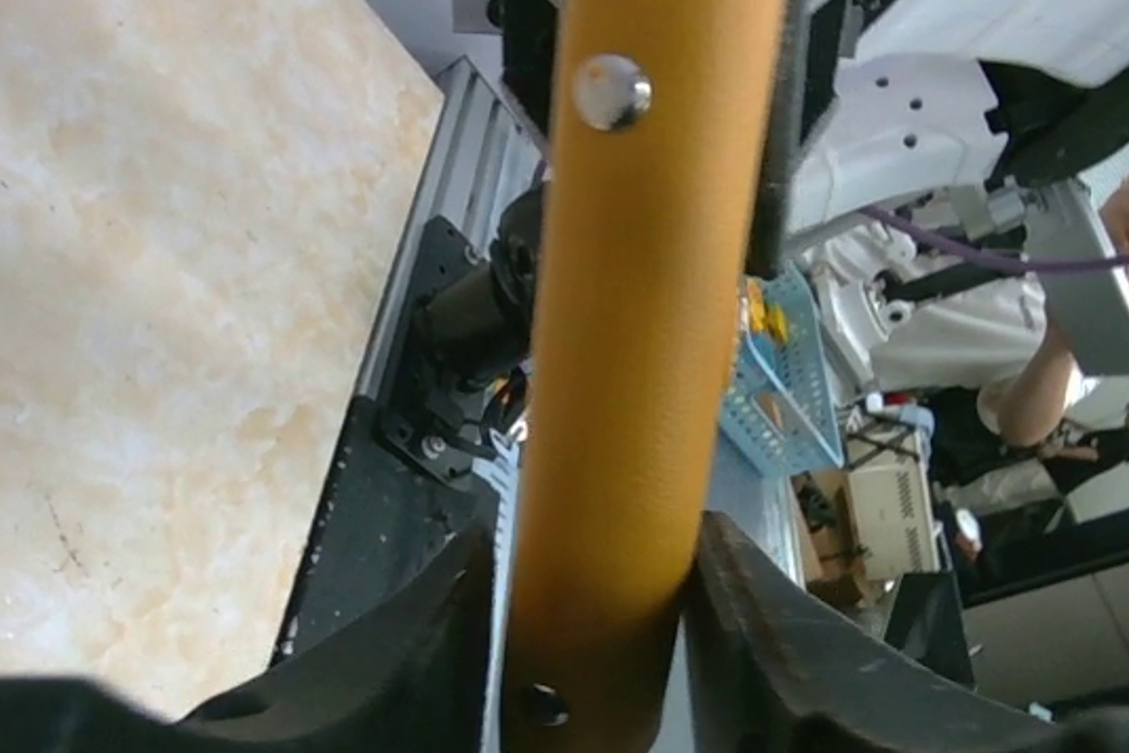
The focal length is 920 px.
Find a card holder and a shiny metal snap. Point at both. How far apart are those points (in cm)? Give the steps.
Card holder: at (632, 374), depth ≈ 9.3 cm
Shiny metal snap: at (613, 91), depth ≈ 7.9 cm
Difference in the image plane ≈ 2.4 cm
Depth difference = 9.3 − 7.9 = 1.4 cm
Distance = √(difference in the image plane² + depth difference²) = √(2.4² + 1.4²) = 2.8 cm
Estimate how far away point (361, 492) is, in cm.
45.8
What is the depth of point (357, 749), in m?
0.07
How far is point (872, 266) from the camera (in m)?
1.48
